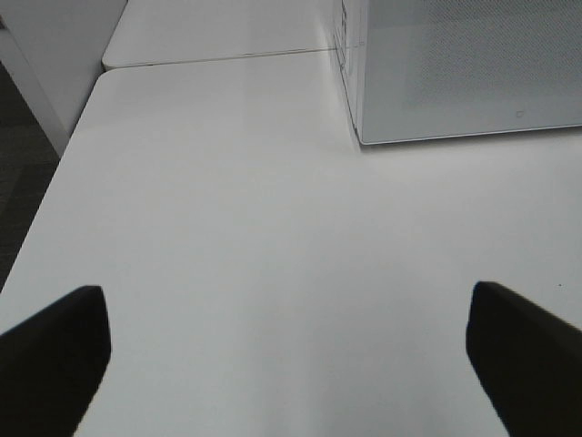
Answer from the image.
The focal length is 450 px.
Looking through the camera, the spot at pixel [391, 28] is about 41 centimeters away.
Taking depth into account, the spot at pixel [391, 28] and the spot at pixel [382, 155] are 15 centimeters apart.
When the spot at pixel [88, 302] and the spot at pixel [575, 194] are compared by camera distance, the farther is the spot at pixel [575, 194].
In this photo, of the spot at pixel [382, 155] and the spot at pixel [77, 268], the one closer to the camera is the spot at pixel [77, 268].
